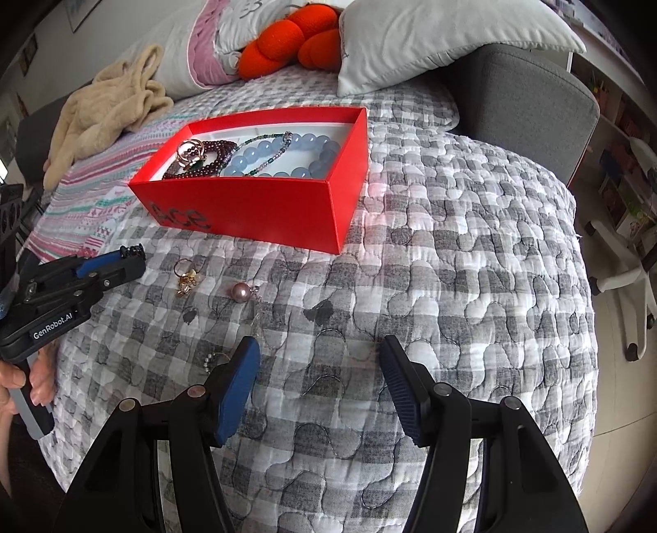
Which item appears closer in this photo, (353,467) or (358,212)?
(353,467)

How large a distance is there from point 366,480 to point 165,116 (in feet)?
2.863

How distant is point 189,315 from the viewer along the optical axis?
0.149m

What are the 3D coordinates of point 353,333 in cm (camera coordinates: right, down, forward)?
(1.7, 3.0, 13.0)

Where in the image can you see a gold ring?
[187,276]

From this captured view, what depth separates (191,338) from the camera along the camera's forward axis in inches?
5.51

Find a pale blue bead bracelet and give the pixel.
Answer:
[265,147]

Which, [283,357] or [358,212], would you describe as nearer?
[283,357]

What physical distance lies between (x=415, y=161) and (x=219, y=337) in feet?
0.685

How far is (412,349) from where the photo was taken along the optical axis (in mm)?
120

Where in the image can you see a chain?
(240, 292)

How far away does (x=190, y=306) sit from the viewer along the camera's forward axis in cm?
15.3

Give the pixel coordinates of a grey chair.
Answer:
[529,105]

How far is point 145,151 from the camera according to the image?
17.17 inches

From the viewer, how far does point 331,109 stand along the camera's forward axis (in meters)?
0.156

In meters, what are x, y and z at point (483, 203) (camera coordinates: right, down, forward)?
(0.130, -0.059, 0.165)

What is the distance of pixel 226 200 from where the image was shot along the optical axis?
0.468ft

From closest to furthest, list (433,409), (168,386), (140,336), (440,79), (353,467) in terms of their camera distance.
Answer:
(433,409), (353,467), (168,386), (140,336), (440,79)

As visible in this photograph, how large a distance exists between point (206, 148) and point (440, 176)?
20.5 centimetres

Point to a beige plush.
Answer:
[106,105]

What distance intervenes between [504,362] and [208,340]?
171 mm

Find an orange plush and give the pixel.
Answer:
(295, 40)

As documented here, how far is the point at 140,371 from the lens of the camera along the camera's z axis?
0.425 feet
